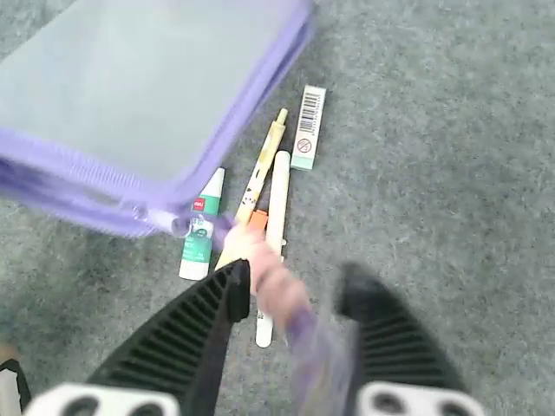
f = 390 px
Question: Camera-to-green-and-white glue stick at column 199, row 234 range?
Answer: Around 10.9 inches.

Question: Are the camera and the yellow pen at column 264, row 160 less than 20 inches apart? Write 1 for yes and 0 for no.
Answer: 1

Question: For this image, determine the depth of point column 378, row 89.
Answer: Around 12.0 inches.

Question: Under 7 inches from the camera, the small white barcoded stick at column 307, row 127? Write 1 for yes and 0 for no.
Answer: 0

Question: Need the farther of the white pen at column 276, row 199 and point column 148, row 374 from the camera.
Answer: The white pen at column 276, row 199.

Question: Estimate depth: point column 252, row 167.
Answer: Around 11.7 inches.

